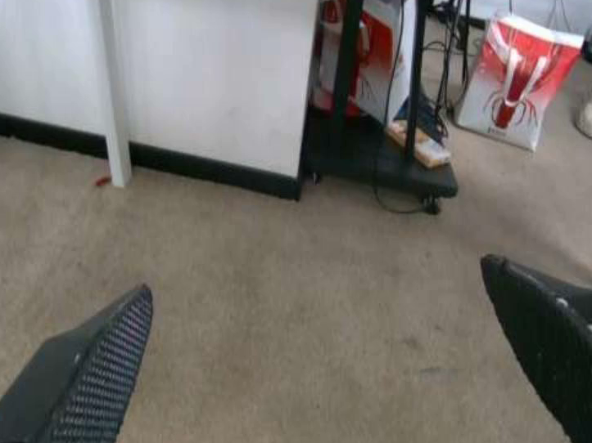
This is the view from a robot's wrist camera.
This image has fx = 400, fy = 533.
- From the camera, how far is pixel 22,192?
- 88.0 centimetres
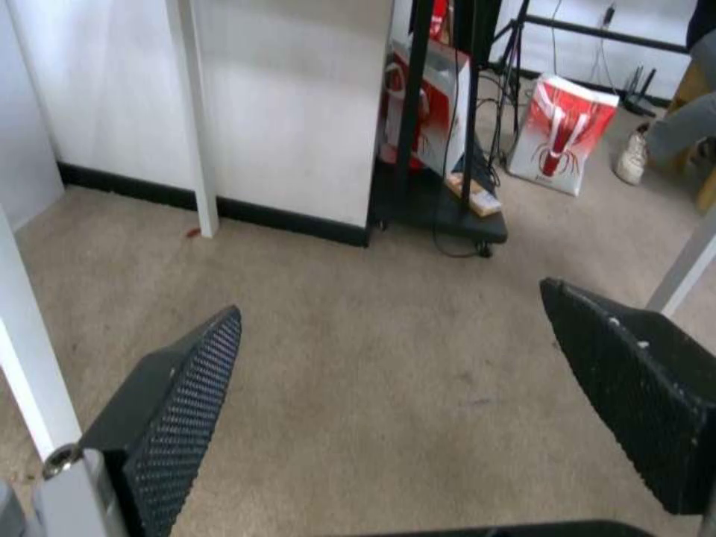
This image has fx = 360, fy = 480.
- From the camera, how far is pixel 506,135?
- 179.8 centimetres
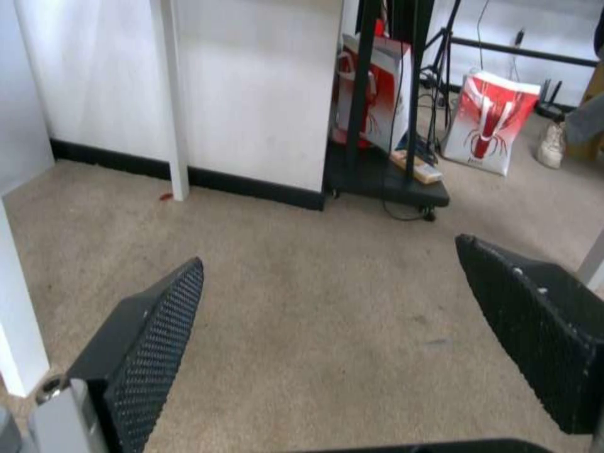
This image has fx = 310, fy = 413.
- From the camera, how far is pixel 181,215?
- 86.8 centimetres
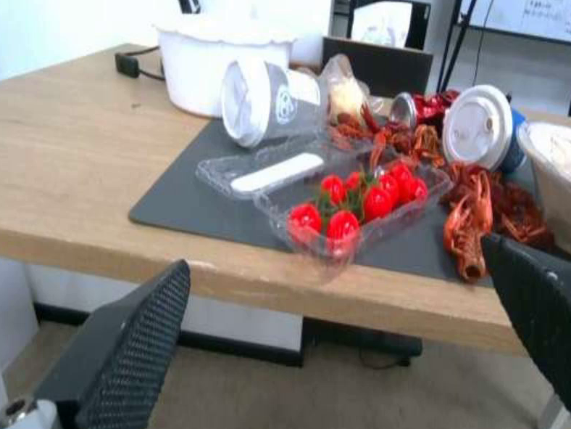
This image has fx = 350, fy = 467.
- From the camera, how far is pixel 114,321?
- 8.8 centimetres
